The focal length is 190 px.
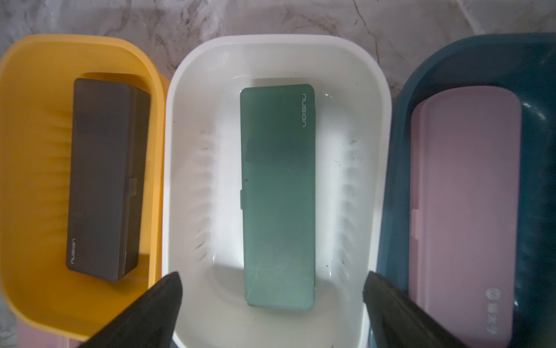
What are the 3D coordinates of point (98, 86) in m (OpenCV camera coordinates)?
(-0.176, -0.081, 0.195)

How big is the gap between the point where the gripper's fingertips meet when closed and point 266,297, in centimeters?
11.3

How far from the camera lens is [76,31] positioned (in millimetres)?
233

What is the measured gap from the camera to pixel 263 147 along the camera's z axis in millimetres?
179

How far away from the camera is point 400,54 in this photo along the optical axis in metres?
0.186

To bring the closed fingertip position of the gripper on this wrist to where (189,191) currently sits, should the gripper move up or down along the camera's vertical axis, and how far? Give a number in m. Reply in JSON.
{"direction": "up", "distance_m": 0.035}

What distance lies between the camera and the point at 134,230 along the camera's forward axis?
8.53 inches

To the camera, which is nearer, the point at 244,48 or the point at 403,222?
the point at 244,48

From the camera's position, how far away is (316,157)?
20.1 centimetres

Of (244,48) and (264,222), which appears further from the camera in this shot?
(264,222)

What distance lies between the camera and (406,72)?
7.30 inches

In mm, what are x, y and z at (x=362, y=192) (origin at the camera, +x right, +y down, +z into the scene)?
(75, 15, 163)

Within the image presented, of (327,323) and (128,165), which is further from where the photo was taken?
(128,165)

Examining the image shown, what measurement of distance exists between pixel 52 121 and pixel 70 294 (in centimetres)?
16.3

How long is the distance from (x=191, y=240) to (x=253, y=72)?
158 millimetres

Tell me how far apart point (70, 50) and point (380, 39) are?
28.9 cm

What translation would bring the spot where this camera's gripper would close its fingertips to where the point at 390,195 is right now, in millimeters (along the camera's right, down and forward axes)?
(78, -37, 36)

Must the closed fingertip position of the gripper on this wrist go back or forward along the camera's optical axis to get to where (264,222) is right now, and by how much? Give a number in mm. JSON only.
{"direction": "forward", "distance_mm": 89}

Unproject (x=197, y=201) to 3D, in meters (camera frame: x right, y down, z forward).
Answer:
(-0.075, 0.026, 0.193)

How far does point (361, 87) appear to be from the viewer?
0.149 metres

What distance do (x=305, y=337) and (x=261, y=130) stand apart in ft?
0.582

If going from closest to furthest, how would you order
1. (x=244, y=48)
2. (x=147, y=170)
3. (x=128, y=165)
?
(x=244, y=48) < (x=128, y=165) < (x=147, y=170)

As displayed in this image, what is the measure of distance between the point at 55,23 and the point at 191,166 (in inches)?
10.20

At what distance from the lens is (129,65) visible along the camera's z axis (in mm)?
179

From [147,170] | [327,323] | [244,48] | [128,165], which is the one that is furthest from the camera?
[147,170]

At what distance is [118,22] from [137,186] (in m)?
0.180

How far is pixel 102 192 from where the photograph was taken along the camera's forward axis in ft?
0.670
